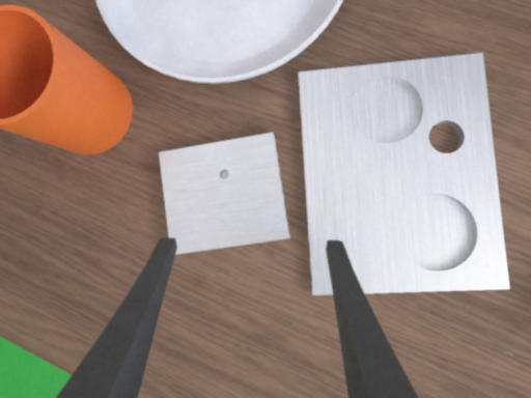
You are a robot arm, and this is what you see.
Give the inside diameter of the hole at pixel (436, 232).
5.2 centimetres
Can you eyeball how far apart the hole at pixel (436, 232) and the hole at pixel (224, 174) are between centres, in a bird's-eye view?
15.1 centimetres
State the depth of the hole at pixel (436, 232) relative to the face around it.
0.6 centimetres
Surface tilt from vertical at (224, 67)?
69 degrees
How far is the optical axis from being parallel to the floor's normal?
8 degrees
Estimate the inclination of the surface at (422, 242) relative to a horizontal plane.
0 degrees
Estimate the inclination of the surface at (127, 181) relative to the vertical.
90 degrees
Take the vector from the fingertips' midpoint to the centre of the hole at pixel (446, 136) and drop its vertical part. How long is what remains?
13.7 centimetres
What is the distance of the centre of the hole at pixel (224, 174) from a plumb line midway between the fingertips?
5.6 centimetres
